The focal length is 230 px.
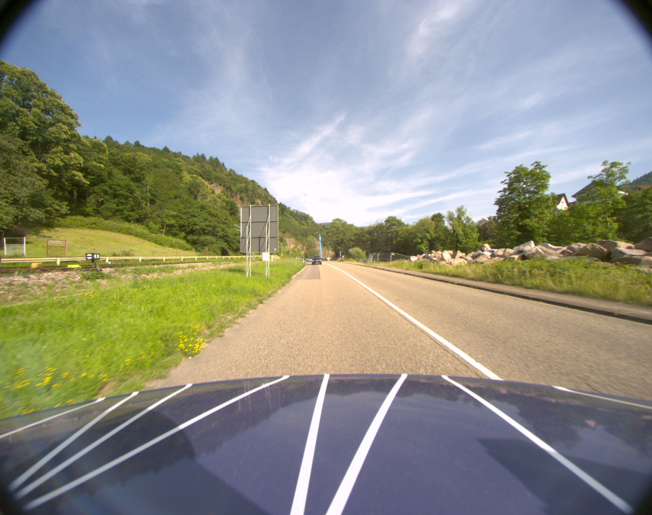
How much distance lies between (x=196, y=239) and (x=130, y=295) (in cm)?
5710

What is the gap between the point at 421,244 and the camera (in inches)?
1884

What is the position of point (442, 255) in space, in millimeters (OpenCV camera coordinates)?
(11253, -474, 22313)

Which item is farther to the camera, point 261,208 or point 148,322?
point 261,208

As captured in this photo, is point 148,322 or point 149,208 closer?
point 148,322

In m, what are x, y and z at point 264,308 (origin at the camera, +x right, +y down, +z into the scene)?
(-2.11, 1.64, 7.71)

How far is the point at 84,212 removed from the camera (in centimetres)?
4670

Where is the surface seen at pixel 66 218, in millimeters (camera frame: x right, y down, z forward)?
(-48036, -7627, 42175)

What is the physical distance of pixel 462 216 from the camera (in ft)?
149

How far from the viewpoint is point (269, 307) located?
309 inches

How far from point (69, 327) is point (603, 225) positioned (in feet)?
136

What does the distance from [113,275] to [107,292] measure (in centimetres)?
186

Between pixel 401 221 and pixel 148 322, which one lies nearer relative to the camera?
pixel 148 322

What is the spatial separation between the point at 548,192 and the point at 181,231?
249 ft

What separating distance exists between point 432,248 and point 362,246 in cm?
3057

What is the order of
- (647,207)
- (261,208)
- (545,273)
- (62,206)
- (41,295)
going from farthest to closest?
(647,207)
(62,206)
(261,208)
(545,273)
(41,295)

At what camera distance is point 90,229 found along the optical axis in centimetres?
4469

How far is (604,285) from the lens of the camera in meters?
7.06

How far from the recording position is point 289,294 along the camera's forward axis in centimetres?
1048

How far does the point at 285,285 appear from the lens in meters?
13.3

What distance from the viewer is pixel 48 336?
3.90 metres

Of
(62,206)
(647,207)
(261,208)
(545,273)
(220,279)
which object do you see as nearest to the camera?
(545,273)

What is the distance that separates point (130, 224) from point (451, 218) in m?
69.2
